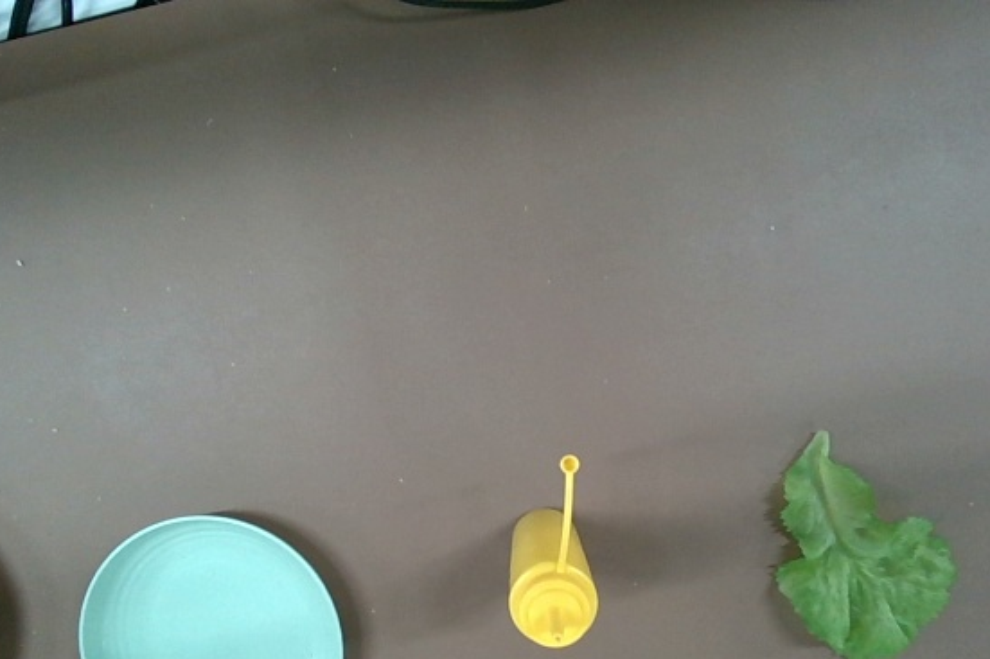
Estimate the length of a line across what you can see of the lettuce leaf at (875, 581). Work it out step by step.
True size ≈ 13.5 cm
Edge pixels: (787, 504), (923, 624)
Size in the image = √((923 - 787)² + (624 - 504)²) = 181 px
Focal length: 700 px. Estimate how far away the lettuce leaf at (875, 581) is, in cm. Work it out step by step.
Distance = focal length · true size / size in the image = 700 · 13.5 / 181 = 52.2 cm
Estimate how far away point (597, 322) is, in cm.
49.7
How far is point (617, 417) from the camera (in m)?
0.504
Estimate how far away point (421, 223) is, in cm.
49.6
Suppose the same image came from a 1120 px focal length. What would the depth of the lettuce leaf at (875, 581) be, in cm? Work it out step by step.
Distance = focal length · true size / size in the image = 1120 · 13.5 / 181 = 83.5 cm
